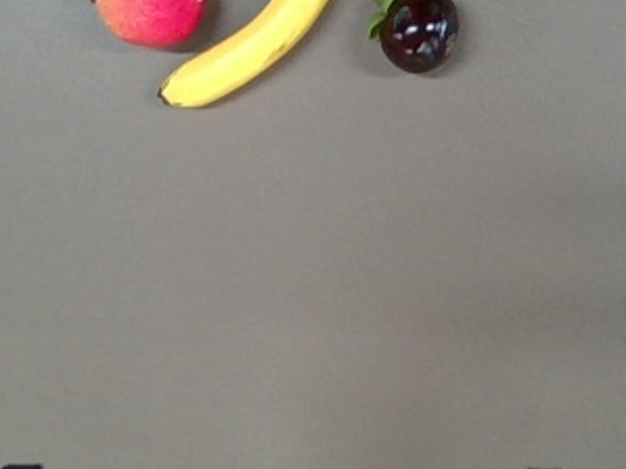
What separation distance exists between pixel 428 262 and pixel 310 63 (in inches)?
7.32

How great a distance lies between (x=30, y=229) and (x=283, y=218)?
213mm

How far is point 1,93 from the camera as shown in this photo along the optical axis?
0.659 meters

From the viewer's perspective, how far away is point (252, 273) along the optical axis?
2.220ft

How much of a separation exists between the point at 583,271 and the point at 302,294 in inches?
9.04

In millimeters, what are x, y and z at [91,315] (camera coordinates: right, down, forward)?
(-188, 68, 696)

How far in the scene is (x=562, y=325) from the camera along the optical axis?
665 millimetres

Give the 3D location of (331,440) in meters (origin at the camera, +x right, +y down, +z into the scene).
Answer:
(0.017, 0.177, 0.705)

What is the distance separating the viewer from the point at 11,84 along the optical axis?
65.7 centimetres

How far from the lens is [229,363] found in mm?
696

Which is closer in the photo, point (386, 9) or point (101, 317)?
point (386, 9)

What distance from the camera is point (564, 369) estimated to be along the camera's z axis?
673 millimetres

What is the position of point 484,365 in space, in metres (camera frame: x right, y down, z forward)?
(0.143, 0.109, 0.678)

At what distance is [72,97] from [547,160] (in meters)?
0.384

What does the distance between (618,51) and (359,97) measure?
20.3 cm

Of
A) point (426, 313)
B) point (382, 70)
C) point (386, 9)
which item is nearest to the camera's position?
point (386, 9)

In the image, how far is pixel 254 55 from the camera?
60.2 cm

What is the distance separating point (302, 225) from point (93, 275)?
18.3cm

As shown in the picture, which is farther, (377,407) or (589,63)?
(377,407)

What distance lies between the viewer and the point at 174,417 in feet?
2.337

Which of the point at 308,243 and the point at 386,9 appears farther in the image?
the point at 308,243

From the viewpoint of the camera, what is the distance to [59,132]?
66.3 cm

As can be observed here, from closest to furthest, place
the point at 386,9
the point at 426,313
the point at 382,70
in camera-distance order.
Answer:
the point at 386,9, the point at 382,70, the point at 426,313
